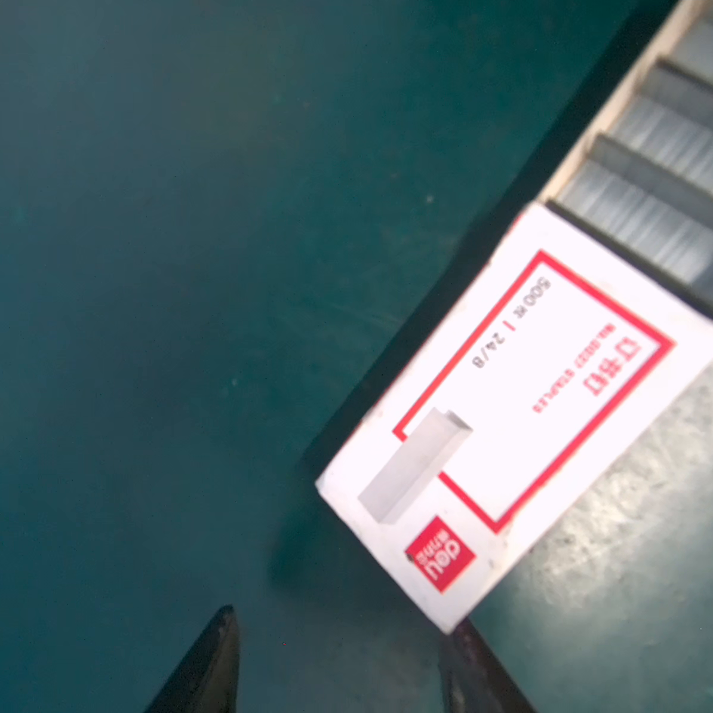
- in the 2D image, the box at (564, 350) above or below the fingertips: above
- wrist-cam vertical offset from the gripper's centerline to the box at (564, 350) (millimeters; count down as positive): -59
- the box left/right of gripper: right
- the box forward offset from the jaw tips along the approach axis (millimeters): 5
